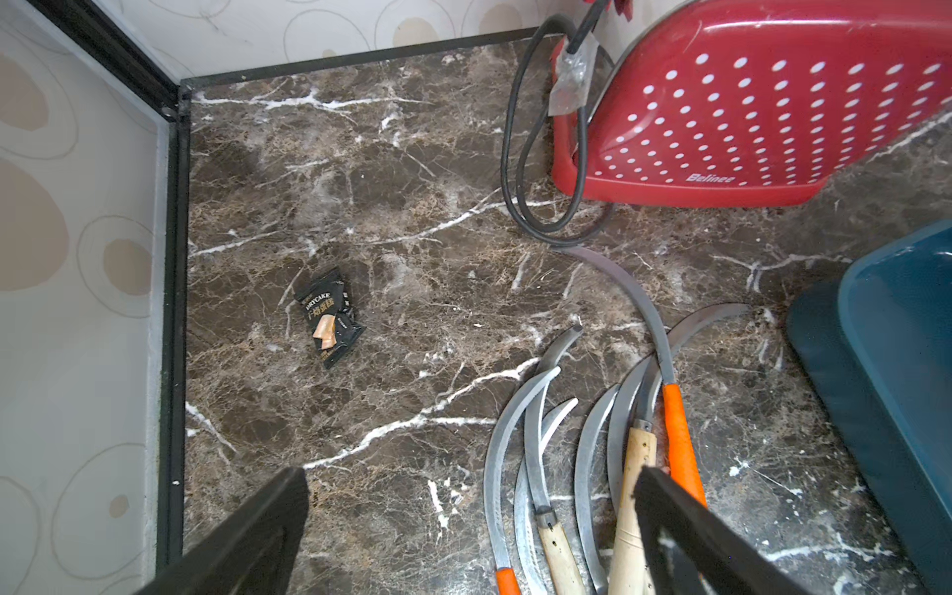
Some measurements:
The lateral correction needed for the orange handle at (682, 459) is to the right.
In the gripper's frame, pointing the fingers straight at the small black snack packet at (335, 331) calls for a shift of 13 centimeters left and 8 centimeters down.
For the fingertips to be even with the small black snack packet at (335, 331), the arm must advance 20 centimeters.
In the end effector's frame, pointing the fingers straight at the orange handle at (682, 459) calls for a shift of 19 centimeters right and 17 centimeters down.
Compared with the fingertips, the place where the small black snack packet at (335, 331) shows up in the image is higher.
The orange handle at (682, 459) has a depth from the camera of 30 centimeters.
